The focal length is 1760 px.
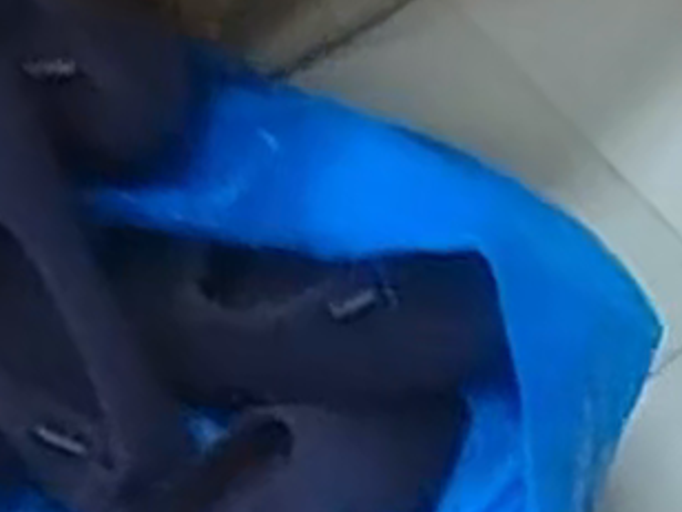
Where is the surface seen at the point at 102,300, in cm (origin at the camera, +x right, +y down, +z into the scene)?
(-11.3, 2.1, 85.3)

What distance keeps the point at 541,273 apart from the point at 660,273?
27.2 centimetres

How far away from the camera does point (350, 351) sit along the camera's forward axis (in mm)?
814

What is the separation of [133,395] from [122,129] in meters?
0.129

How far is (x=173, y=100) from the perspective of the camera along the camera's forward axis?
2.838 feet

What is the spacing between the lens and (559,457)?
2.118ft

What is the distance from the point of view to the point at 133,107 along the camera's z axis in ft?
2.825

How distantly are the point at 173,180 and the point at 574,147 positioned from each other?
0.234 m

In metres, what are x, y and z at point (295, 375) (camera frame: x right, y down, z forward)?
(-0.021, 0.056, 0.820)

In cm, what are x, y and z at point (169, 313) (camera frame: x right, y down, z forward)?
(-8.3, 2.8, 86.5)

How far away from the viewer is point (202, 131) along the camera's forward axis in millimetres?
868

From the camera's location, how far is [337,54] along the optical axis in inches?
38.85

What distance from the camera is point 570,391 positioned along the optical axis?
0.652m

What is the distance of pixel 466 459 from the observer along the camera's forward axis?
791 mm

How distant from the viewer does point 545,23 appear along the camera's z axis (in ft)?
3.282
